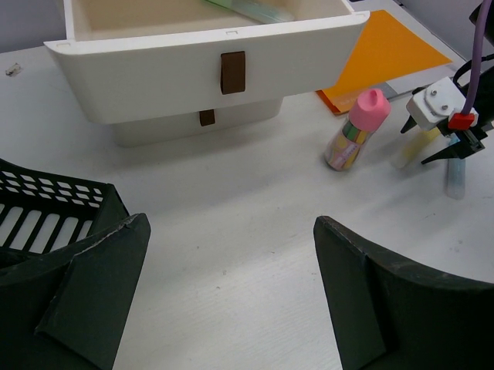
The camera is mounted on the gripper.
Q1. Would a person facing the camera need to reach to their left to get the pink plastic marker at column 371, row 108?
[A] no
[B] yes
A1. B

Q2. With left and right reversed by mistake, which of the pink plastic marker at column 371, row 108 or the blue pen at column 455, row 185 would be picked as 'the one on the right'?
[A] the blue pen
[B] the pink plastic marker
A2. B

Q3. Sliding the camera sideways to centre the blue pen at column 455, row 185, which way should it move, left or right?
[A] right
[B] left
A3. A

